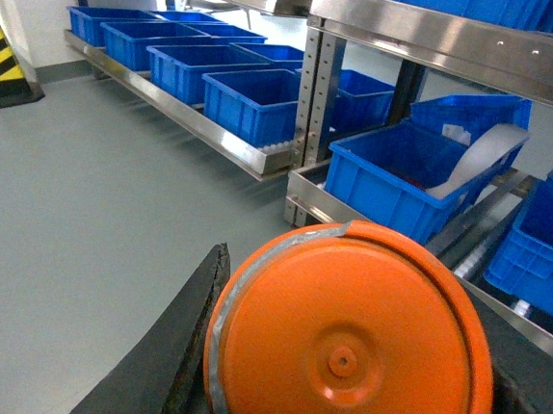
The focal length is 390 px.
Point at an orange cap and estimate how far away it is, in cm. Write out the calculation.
Pixel: (347, 323)
Edges: (211, 317), (478, 317)
Size in the image = 478 − 211 = 267 px
Actual size ≈ 4.6 cm
Depth = focal length × actual size ÷ size in the image = 390 × 4.6 ÷ 267 = 6.7 cm
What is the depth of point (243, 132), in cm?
142.2
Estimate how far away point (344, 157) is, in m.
1.090
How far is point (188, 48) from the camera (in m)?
1.915
